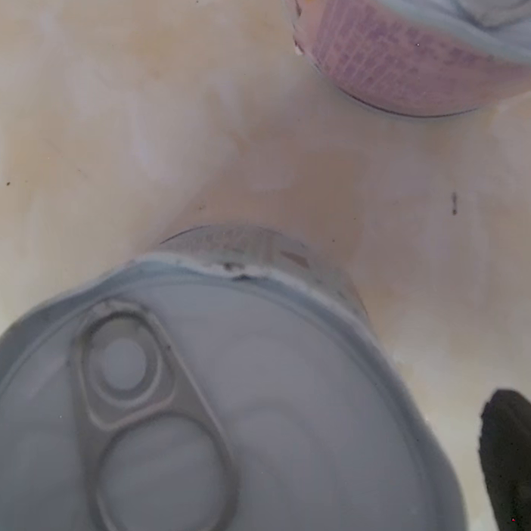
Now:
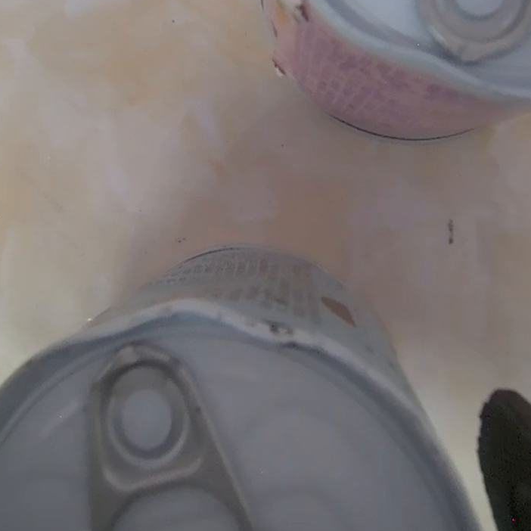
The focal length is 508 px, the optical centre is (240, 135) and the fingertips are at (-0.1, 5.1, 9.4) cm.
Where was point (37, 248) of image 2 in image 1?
[62, 213]
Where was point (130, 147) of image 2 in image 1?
[154, 119]
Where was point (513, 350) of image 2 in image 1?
[510, 314]
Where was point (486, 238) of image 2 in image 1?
[487, 209]
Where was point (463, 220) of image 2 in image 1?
[466, 192]
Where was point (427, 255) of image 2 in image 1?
[432, 224]
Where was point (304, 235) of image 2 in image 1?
[317, 204]
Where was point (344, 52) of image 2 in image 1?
[377, 19]
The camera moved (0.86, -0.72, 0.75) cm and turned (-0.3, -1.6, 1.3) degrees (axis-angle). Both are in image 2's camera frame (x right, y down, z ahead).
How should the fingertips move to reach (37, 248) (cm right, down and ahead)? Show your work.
Same point in image 1: (62, 213)
Lens distortion: small
Corrected for the turn = (62, 213) rotated by (0.3, 1.6, -1.3) degrees = (80, 213)
Shift in x = 80 - 37 = 43 px
Pixels from centre = 80 - 240 = -160 px
Depth = (focal length × move right - pixels from centre × move ahead) / shift = (508 × 0.86 - (-160) × 0.75) / 43 = (436.88 - (-120)) / 43 = 556.88 / 43 = 13.0 cm
Right of the camera ≈ -5.2 cm
Down from the camera ≈ 2.7 cm
Offset = (right, down, depth) - fingertips = (-5.2, 2.7, 13.0) - (-0.1, 5.1, 9.4) = (-5.1, -2.4, 3.6) cm
Between the fingers? no
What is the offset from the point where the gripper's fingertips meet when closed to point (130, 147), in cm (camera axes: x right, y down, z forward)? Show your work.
Same point in image 1: (154, 119)
Lens distortion: small
Corrected for the turn = (154, 119) rotated by (0.3, 1.6, -1.3) degrees = (168, 118)
Shift in x = 168 - 130 = 38 px
Pixels from centre = 168 - 240 = -72 px
Depth = (focal length × move right - pixels from centre × move ahead) / shift = (508 × 0.86 - (-72) × 0.75) / 38 = (436.88 - (-54)) / 38 = 490.88 / 38 = 12.9 cm
Right of the camera = (x - centre x) × depth / focal length = (130 - 240) × 12.9 / 508 = -2.8 cm
Down from the camera = (y - centre y) × depth / focal length = (147 - 135) × 12.9 / 508 = 0.3 cm
Offset = (right, down, depth) - fingertips = (-2.8, 0.3, 12.9) - (-0.1, 5.1, 9.4) = (-2.7, -4.8, 3.5) cm
Between the fingers? no
